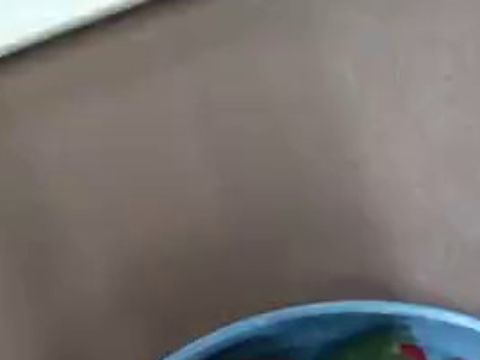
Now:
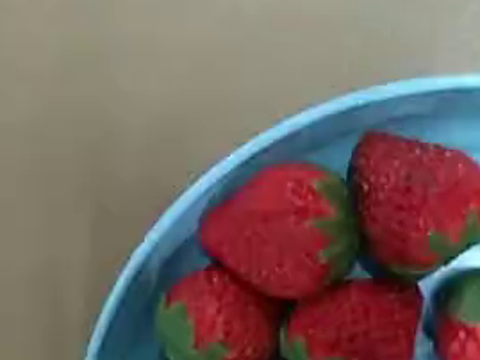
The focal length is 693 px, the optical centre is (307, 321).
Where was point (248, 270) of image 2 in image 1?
out of view
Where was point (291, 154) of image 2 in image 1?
out of view
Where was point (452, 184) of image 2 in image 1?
out of view
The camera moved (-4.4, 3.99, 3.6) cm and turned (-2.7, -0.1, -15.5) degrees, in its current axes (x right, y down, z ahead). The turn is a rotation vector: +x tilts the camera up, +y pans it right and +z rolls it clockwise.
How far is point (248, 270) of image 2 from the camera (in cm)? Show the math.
Same point in image 1: out of view, so can't triangulate
Depth by eye ≈ 16.0 cm
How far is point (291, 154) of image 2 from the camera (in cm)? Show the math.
Same point in image 1: out of view, so can't triangulate
Depth by eye ≈ 16.3 cm
